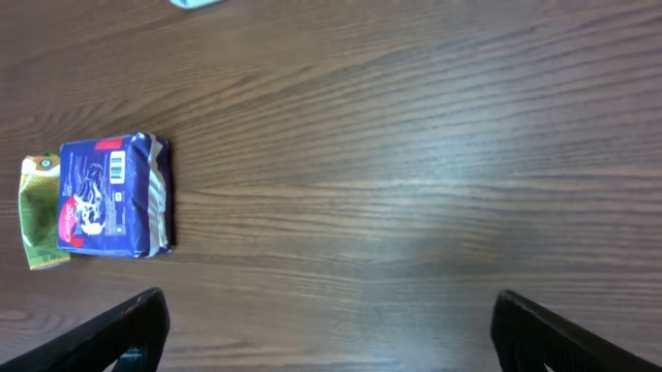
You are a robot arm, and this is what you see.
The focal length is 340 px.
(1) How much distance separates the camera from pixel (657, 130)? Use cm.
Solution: Roughly 24.3 centimeters.
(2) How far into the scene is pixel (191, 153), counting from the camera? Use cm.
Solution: Roughly 38.6 centimeters.
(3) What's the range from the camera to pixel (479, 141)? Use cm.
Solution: Roughly 28.4 centimeters.
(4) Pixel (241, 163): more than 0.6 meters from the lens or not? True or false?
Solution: False.
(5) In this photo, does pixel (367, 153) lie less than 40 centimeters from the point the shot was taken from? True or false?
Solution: True.
